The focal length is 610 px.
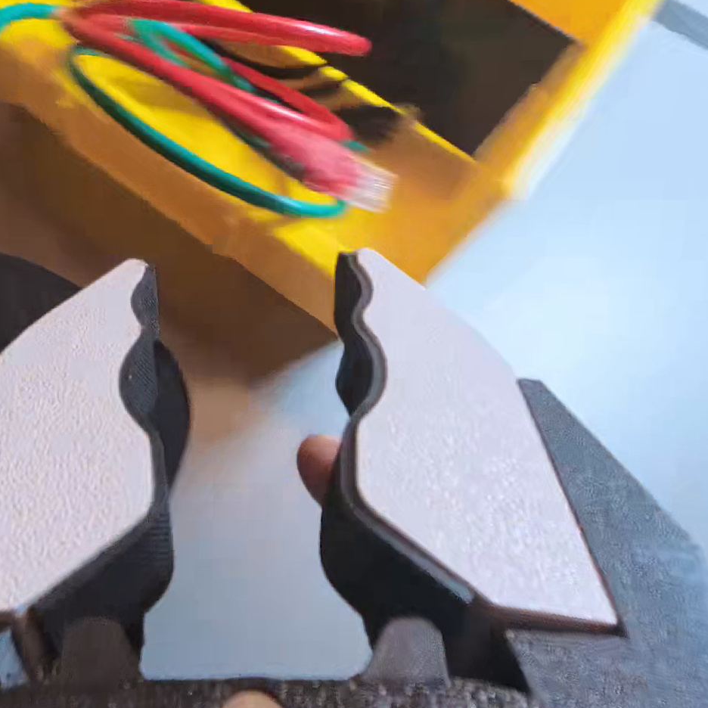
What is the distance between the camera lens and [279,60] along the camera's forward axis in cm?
27.5

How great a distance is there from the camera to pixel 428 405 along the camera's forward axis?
92 mm

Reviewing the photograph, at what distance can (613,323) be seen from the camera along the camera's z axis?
30.6 centimetres

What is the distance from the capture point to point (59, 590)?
0.06m

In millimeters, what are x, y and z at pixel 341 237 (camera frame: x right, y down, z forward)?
(-7, -49, 251)

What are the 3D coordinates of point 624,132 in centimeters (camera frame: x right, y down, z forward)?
(15.4, -13.3, 38.1)

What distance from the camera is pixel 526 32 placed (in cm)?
25.9

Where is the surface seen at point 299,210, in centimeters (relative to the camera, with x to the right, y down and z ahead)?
(-2.0, -4.8, 19.6)

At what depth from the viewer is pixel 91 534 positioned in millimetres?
67

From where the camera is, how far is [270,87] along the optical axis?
246mm

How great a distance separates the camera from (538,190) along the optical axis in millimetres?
332

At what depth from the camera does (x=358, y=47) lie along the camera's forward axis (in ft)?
0.71
